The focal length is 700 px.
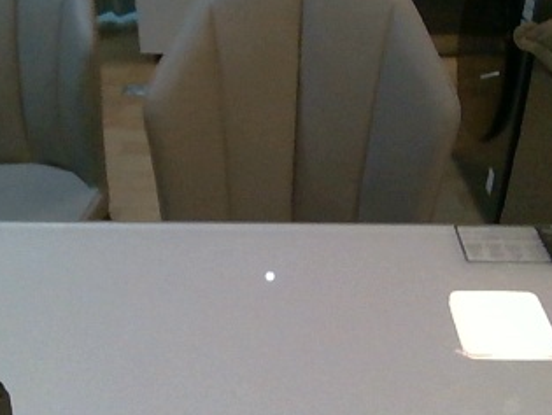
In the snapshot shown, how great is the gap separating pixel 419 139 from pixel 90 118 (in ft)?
2.140

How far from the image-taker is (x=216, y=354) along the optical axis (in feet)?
2.074

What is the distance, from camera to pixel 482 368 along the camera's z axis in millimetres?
624

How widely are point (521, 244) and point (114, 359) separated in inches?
18.51

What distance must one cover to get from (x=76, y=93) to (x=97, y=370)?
80.1cm

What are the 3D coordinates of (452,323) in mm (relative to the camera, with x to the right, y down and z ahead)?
(171, 113, 681)

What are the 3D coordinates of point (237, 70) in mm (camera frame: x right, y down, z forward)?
(-57, -197, 1028)

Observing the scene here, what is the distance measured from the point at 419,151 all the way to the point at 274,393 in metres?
0.509

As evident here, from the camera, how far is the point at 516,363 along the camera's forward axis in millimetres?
633

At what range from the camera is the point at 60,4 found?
1254 millimetres

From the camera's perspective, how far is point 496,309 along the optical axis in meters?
0.702

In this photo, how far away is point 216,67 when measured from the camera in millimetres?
1020

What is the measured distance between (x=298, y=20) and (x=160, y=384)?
2.062 feet

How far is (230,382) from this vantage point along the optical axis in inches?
23.67

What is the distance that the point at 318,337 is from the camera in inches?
25.90

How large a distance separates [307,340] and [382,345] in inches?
2.76

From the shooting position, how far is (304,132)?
1.064 metres

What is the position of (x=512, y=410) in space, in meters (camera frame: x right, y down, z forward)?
(0.196, 0.169, 0.579)
